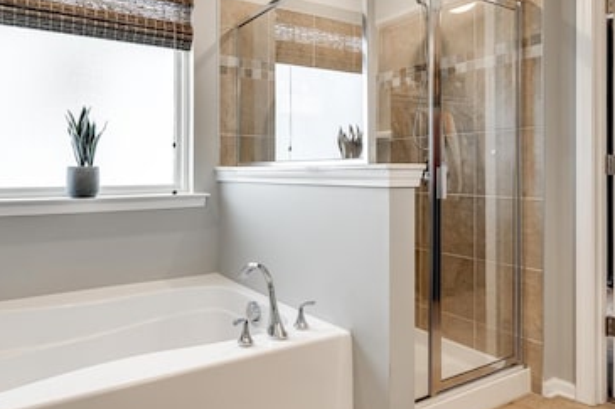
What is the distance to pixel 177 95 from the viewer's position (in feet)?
8.10

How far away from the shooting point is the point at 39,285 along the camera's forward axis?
2.08 m

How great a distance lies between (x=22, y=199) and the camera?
1979 mm

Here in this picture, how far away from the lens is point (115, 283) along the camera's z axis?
230cm

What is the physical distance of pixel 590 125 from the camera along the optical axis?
2.28 metres

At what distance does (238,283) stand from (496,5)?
1.85 meters

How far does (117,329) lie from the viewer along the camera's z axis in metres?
2.13

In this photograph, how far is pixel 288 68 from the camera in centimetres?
236

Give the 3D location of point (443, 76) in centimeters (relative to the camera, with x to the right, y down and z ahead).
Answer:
(59, -58, 219)

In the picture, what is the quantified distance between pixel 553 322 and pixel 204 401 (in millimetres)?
1775

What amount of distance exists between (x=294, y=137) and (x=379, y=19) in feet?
2.17

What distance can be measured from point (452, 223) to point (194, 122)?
139 cm

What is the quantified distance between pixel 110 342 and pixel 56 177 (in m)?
0.82

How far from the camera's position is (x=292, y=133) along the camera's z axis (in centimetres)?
229

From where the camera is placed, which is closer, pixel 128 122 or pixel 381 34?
pixel 381 34

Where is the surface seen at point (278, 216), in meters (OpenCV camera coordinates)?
(-0.14, 0.05, 2.13)

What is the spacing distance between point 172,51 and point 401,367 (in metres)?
1.88

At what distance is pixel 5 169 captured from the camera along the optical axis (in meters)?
1.99

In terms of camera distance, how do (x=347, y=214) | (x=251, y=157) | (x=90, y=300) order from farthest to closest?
(x=251, y=157)
(x=90, y=300)
(x=347, y=214)

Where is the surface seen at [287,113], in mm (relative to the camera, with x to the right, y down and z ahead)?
(-114, -462, 2348)

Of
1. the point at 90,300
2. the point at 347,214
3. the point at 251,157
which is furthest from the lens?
the point at 251,157

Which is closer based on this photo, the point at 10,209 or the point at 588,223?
the point at 10,209

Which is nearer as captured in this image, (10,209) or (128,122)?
(10,209)
